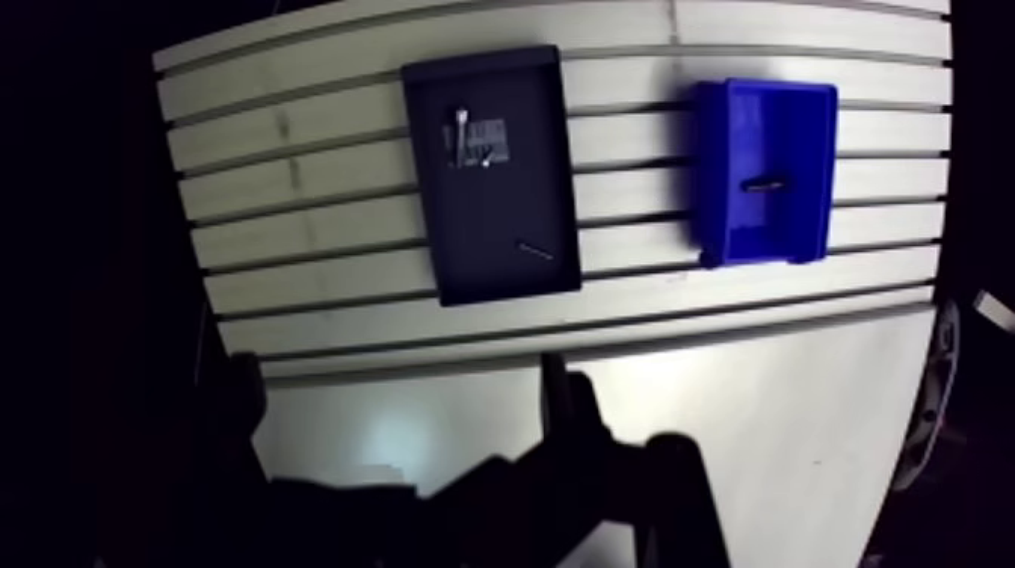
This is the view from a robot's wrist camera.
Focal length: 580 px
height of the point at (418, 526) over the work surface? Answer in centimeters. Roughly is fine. Its height is 43 cm.
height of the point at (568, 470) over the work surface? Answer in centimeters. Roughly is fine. Its height is 41 cm.
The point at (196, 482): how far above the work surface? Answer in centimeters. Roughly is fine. Its height is 42 cm.
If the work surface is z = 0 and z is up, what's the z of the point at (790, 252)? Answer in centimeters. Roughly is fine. Its height is 3 cm.
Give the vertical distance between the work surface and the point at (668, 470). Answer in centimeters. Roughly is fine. It's 41 cm up.
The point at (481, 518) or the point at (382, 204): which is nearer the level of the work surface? The point at (382, 204) is lower.
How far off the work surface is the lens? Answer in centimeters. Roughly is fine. It's 50 cm up.
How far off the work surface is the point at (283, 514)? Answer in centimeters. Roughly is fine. Its height is 42 cm.
